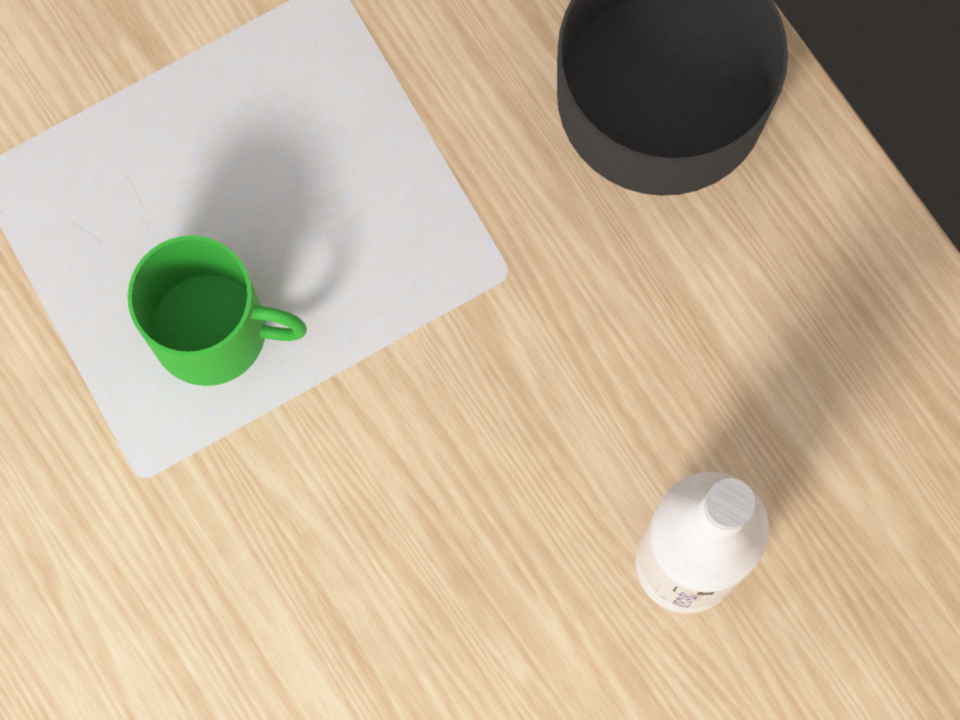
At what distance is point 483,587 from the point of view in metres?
1.635

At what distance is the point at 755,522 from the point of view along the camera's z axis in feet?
4.684

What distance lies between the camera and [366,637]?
5.338 ft

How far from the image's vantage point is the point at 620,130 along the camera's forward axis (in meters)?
1.705

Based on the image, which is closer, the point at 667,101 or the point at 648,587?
the point at 648,587

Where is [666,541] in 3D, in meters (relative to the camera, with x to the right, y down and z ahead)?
(0.122, 0.119, 1.442)

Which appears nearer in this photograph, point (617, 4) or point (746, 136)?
point (746, 136)

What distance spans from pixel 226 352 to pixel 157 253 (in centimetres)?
8.7

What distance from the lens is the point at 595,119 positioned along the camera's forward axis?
67.20 inches

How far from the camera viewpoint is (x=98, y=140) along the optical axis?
1.707 meters

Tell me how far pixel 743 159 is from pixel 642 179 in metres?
0.089

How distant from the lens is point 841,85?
2576mm

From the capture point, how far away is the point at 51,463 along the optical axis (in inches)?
65.16

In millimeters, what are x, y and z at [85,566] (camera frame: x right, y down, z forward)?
(-293, 154, 1639)

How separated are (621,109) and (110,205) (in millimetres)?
402

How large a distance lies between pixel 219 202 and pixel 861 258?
1.624 feet
